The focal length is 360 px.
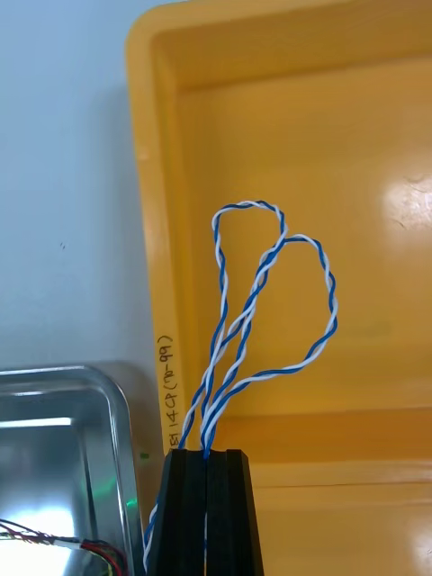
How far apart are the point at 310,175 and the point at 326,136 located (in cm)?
3.2

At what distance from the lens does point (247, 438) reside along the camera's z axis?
26.0cm

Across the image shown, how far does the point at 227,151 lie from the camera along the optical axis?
0.28m

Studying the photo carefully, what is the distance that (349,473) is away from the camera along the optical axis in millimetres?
220

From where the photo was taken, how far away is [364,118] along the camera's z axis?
0.883 feet

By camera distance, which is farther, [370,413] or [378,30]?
[370,413]

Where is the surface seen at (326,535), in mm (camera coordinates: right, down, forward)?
(96, 203, 287)

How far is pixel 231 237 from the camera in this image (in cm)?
28.4

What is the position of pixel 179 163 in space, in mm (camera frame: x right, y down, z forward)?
(-23, -98, 280)

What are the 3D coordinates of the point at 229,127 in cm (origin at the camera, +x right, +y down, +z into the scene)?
(1.6, -12.7, 28.0)

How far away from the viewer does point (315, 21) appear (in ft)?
0.73

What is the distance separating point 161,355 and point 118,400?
0.245ft

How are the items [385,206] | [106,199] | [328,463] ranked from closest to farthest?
[328,463] → [385,206] → [106,199]

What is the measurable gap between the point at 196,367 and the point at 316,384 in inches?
3.82

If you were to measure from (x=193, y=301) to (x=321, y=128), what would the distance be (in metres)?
0.17

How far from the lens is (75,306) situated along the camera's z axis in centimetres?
30.2

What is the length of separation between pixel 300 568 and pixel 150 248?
288 mm

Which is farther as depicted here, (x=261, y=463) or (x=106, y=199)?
(x=106, y=199)

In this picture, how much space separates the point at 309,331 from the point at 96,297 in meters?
0.18

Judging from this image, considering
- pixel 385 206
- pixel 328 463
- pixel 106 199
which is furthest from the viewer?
pixel 106 199

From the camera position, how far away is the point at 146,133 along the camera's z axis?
0.22 meters

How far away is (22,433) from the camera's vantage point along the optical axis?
1.020 ft

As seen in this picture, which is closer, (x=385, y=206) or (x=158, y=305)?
(x=158, y=305)
